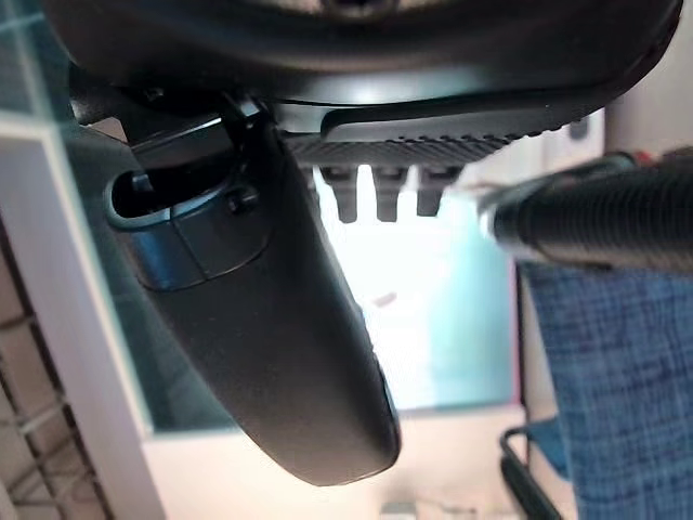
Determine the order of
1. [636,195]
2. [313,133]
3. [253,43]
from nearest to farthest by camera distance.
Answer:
[253,43]
[313,133]
[636,195]

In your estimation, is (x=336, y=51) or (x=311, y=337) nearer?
(x=336, y=51)

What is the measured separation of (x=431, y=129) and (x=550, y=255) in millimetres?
108

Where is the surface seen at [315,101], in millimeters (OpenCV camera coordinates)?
(-5, -29, 56)

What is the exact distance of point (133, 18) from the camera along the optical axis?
0.044m

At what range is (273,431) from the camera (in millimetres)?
84

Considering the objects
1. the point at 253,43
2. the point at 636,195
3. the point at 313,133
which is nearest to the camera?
the point at 253,43

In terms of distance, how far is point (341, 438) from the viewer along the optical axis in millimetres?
87

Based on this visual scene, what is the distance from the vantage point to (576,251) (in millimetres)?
126

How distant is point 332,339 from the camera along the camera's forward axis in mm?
72

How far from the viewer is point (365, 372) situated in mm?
81

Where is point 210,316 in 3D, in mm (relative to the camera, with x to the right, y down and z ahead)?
(-26, 9, 63)

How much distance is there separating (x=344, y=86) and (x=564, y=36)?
0.032m

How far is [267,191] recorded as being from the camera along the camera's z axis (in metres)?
0.057

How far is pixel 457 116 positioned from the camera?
58 millimetres

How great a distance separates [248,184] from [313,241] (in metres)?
0.017

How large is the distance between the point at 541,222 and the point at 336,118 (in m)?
0.116

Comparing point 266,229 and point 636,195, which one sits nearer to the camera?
point 266,229

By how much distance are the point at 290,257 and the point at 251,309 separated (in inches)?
0.51

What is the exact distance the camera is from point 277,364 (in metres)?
0.072

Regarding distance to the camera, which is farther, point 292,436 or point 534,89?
point 292,436

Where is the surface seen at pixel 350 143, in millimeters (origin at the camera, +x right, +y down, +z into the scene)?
(1, -29, 75)
